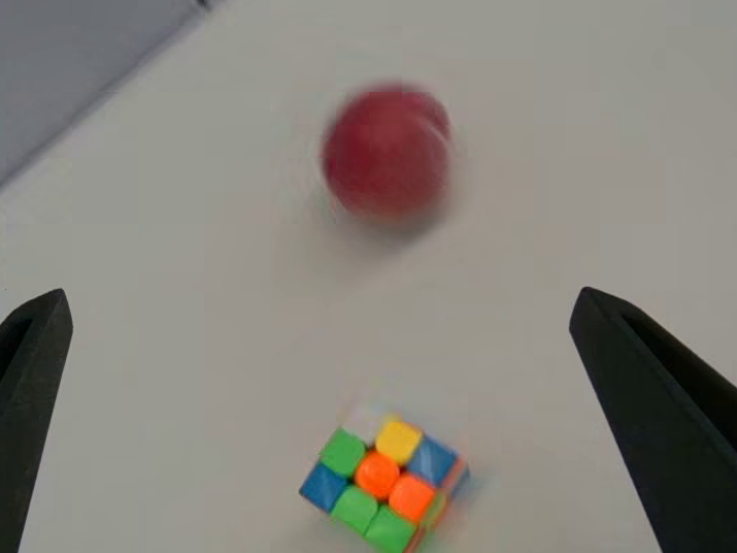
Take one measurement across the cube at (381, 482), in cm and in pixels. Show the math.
True size ~ 5.5 cm
Endpoints: (350, 528), (420, 428)
Size in pixels = sqrt((420 - 350)**2 + (528 - 428)**2) = 122 px
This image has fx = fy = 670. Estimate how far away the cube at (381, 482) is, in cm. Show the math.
Depth = focal length * true size / size in pixels = 670 * 5.5 / 122 = 30.2 cm
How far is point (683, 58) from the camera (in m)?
0.366
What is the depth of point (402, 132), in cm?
33.4
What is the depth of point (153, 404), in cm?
42.4
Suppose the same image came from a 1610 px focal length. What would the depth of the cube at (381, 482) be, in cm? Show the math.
Depth = focal length * true size / size in pixels = 1610 * 5.5 / 122 = 72.6 cm
